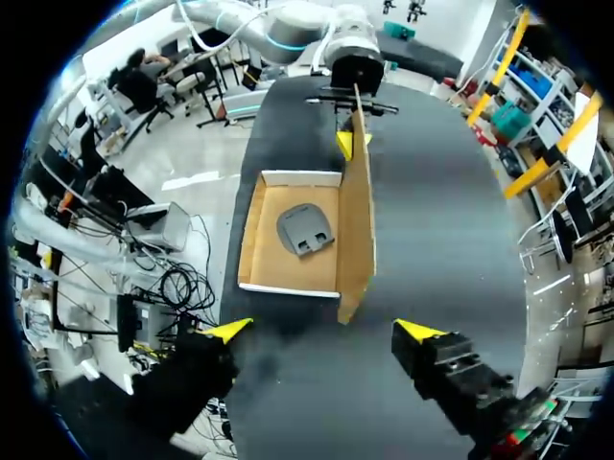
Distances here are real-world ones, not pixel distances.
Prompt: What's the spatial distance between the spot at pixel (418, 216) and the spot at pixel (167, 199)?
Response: 1622 millimeters

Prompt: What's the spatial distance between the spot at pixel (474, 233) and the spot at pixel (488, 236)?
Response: 55 millimeters

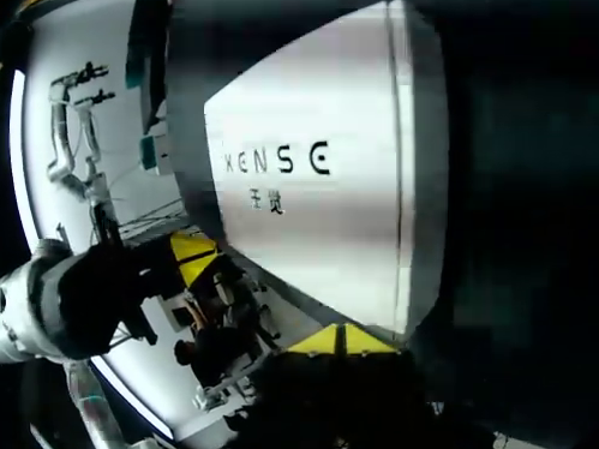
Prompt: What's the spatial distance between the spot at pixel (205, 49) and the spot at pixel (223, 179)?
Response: 240 millimeters

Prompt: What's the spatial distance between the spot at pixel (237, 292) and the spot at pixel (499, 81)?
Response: 2574 millimeters

